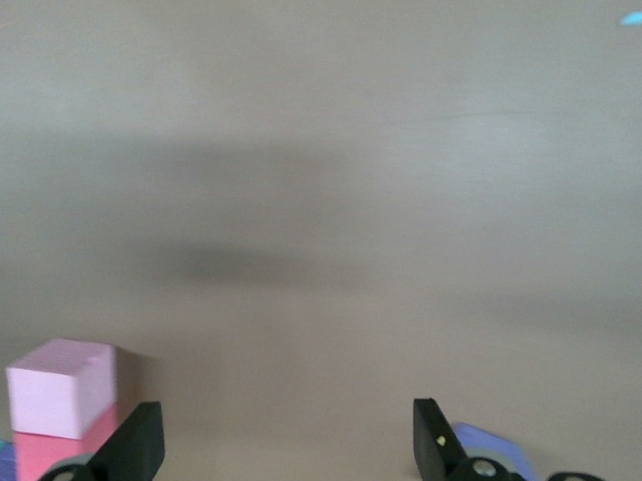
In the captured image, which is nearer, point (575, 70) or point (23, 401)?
point (575, 70)

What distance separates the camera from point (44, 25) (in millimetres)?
351

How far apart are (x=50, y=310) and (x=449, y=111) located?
409mm

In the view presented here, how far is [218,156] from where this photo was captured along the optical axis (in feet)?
1.193

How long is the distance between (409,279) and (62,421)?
324 mm

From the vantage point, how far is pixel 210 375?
40.9cm

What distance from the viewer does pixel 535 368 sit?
384 millimetres

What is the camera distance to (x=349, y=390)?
0.401m

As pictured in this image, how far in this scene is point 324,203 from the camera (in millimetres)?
366

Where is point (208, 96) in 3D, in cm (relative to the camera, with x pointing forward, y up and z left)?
(35.4, 11.9, 9.3)

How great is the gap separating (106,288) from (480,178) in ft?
1.151

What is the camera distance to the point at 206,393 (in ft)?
1.356

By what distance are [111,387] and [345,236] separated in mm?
280

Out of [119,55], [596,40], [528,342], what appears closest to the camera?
[596,40]

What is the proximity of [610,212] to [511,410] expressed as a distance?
0.644ft

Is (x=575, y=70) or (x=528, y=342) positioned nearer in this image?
(x=575, y=70)

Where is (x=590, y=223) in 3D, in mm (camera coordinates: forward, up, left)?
(354, 14, -225)

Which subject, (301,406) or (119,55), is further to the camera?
(301,406)

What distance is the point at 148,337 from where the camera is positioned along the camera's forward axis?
0.405m

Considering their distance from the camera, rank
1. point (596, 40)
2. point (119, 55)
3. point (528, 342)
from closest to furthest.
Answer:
point (596, 40) → point (119, 55) → point (528, 342)

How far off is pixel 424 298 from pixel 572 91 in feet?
0.664

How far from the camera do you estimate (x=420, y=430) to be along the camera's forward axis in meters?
0.139

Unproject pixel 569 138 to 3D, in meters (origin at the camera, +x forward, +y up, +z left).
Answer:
(0.341, 0.082, -0.199)
